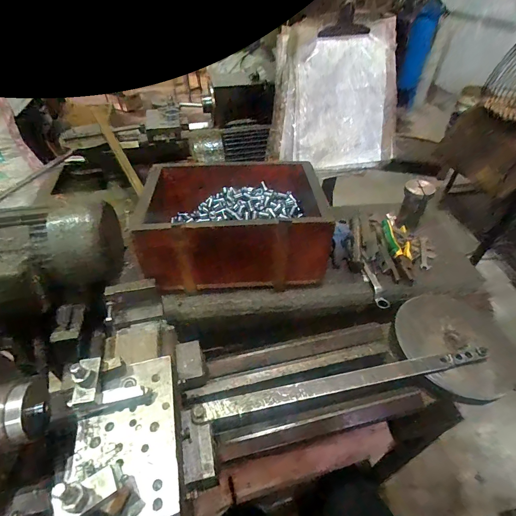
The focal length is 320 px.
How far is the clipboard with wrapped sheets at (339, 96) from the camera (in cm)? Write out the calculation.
Endpoints: (322, 19), (322, 178)
True size ≈ 37.0 cm
Apparent size = 178 − 19 = 159 px
Depth = focal length × true size ÷ apparent size = 320 × 37.0 ÷ 159 = 74.5 cm
